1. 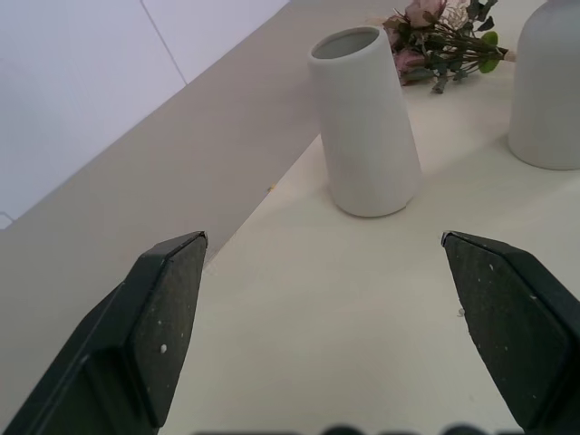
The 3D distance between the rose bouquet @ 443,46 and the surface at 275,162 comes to 23.9 cm.
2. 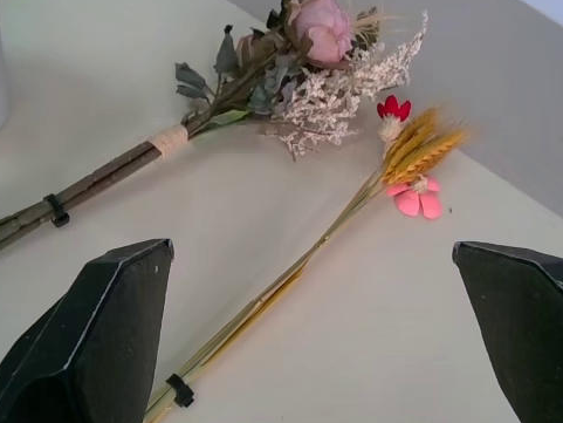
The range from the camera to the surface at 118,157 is 25.6 cm.
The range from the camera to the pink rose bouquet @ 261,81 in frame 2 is 30.4 cm.
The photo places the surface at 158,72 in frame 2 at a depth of 33.0 cm.
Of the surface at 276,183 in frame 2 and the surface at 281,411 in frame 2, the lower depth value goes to the surface at 281,411 in frame 2.
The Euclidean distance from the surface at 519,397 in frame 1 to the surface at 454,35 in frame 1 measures 44.2 cm.
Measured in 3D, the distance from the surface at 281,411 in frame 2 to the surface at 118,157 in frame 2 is 16.0 cm.
